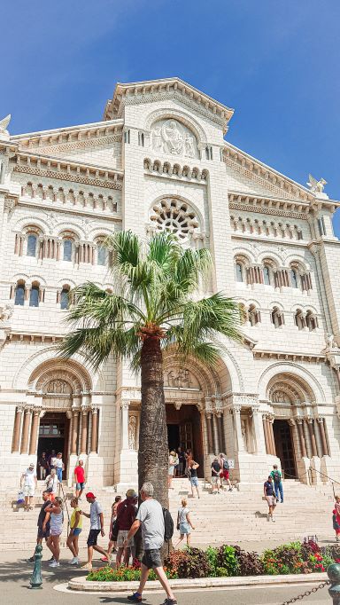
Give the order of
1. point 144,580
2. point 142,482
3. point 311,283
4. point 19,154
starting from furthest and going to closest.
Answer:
1. point 311,283
2. point 19,154
3. point 142,482
4. point 144,580

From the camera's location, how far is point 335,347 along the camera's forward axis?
28.6m

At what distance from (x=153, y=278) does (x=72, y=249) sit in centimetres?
1348

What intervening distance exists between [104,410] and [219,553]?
43.4 feet

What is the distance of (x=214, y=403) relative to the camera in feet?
83.1

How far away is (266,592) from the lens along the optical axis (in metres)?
9.32

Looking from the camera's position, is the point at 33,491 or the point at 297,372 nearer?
the point at 33,491

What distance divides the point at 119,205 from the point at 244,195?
8066mm

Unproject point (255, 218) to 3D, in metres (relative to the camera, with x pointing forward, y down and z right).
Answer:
(31.22, -5.19, 5.30)

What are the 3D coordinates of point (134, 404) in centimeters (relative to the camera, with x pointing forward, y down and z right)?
(2283, 464, -163)

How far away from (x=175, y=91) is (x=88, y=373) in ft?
61.8

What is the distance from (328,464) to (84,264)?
16.2 m

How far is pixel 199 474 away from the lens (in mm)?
24719

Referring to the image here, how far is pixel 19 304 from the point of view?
2398 cm

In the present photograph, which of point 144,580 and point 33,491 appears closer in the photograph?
point 144,580

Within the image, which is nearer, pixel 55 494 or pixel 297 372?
pixel 55 494

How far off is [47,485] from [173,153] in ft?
66.0

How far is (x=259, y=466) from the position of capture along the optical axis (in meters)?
23.3

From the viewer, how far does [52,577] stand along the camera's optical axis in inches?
433

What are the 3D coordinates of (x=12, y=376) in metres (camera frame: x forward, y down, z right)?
(22.19, 3.26, -6.93)

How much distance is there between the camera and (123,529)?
11.8 metres

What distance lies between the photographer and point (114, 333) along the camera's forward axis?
1427 centimetres

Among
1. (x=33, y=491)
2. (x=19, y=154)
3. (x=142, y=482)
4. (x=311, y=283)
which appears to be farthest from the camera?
(x=311, y=283)
